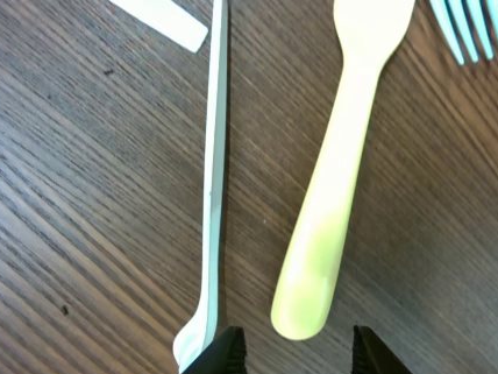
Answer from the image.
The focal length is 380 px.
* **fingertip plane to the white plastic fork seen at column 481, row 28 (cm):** 7.1
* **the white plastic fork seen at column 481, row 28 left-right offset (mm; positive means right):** +62
